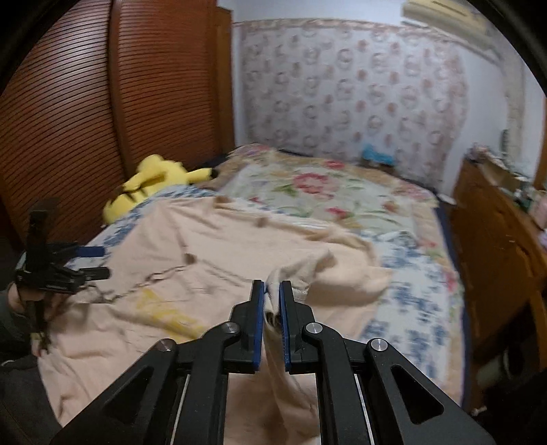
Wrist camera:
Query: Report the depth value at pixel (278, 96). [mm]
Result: Roughly 1930 millimeters.
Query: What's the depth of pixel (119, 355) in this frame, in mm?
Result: Roughly 178 millimeters.
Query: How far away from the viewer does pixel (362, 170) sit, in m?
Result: Roughly 1.296 meters.
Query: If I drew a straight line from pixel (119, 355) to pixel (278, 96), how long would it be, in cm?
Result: Roughly 237.0 centimeters.
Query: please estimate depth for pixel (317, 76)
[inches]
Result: Roughly 65.0 inches.
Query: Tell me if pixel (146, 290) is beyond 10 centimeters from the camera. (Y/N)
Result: Y.
